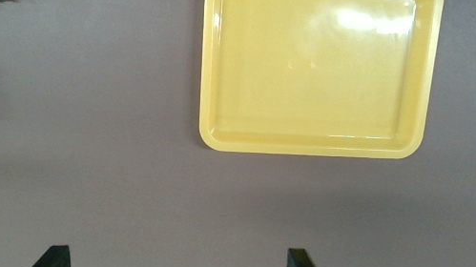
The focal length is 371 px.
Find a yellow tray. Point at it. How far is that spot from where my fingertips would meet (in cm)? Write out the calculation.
Where the fingertips would meet: at (182, 256), depth ≈ 16.4 cm
Yellow tray: at (214, 63), depth ≈ 54.1 cm
Ahead = object depth − fingertip depth = 54.1 − 16.4 = 37.7 cm
Right of the fingertips ≈ 2.2 cm
Down from the fingertips ≈ -14.5 cm
Total distance = √(ahead² + right² + down²) = √(37.7² + 2.2² + (-14.5)²) = 40.5 cm
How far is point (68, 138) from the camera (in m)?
0.573
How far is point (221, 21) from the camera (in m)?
0.539
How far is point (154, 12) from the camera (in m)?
0.538
